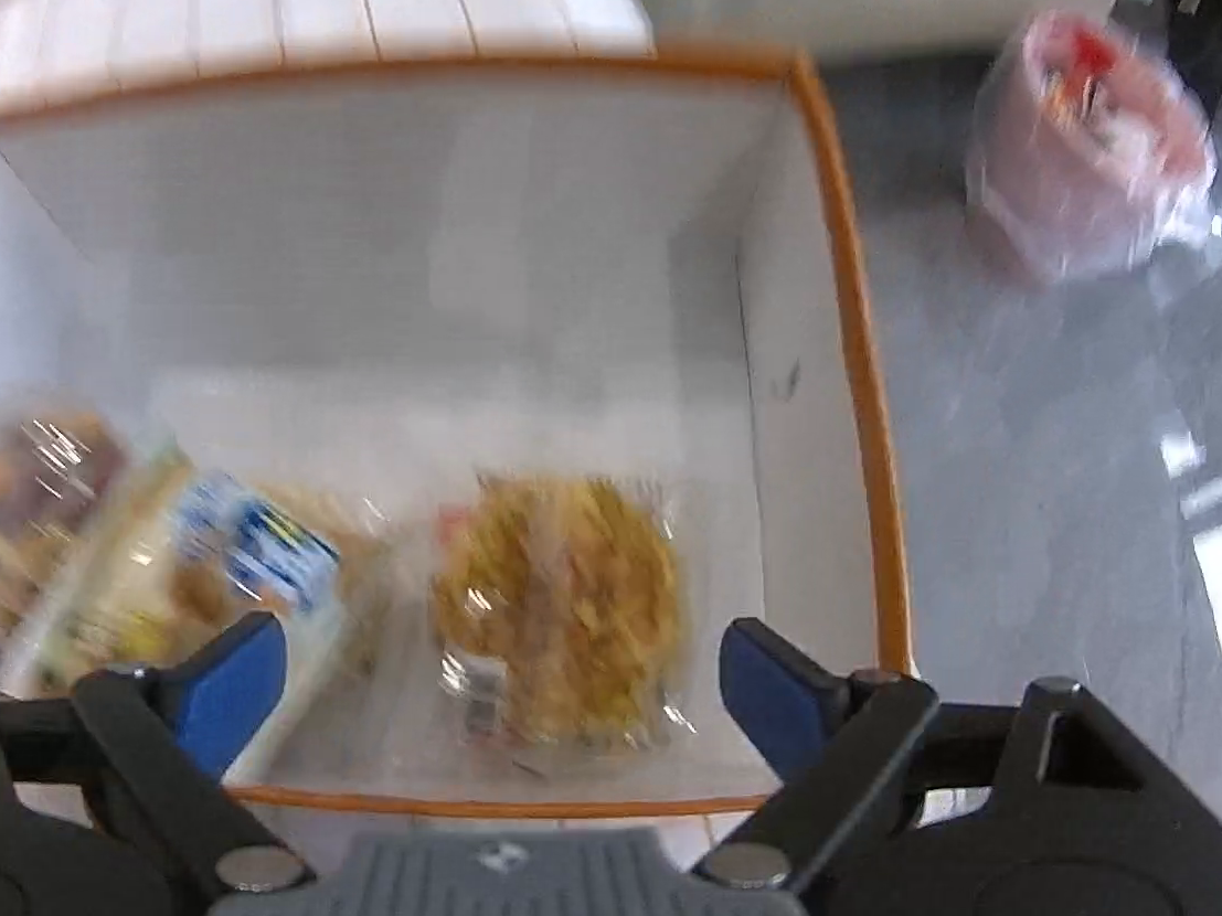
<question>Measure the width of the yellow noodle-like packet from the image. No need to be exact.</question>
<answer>8 cm</answer>
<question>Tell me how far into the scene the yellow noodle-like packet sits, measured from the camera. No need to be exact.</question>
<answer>26 cm</answer>
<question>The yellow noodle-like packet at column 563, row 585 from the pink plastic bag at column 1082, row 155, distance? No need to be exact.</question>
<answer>62 cm</answer>
